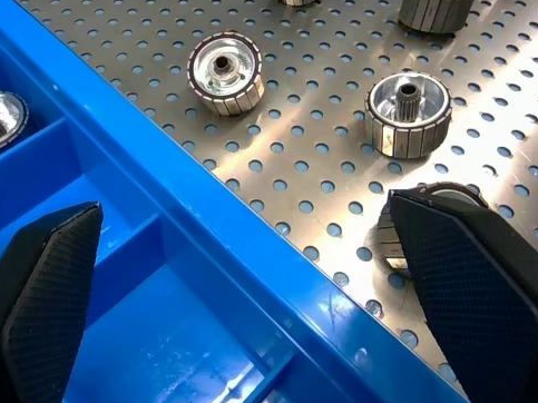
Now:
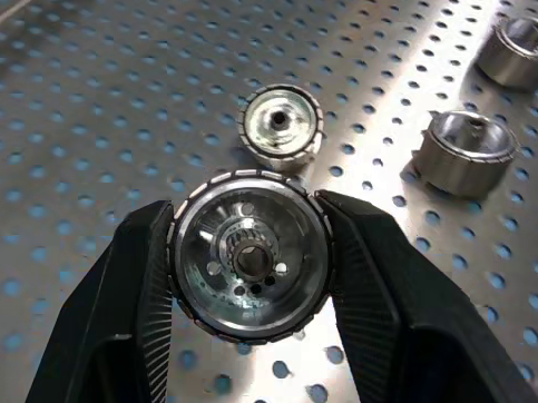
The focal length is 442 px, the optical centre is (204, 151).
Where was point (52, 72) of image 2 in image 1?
out of view
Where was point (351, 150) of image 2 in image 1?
[352, 4]
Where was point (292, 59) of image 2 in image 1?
out of view
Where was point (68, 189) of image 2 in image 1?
out of view
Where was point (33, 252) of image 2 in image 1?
[112, 19]
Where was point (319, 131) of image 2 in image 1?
out of view
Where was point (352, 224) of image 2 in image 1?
on the gripper
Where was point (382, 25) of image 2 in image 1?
out of view
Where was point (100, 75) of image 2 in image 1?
out of view
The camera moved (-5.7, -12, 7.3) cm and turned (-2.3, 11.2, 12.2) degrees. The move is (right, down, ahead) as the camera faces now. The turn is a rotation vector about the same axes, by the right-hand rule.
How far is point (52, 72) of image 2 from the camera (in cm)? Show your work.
Same point in image 1: out of view, so can't triangulate
Depth ≈ 24.8 cm
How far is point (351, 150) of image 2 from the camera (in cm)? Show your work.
Same point in image 1: (352, 4)
Lens distortion: small
Without the rotation = (352, 4) rotated by (2.3, -11.2, -12.2) degrees = (228, -28)
Disparity in y = -28 - 150 = -178 px
Pixels from centre = -28 - 151 = -179 px
Depth = (focal length * move down - pixels from centre * move ahead) / disparity = (442 * (-12) - (-179) * 7.3) / (-178) = (-5304 - (-1306.7)) / (-178) = -3997.3 / (-178) = 22.5 cm
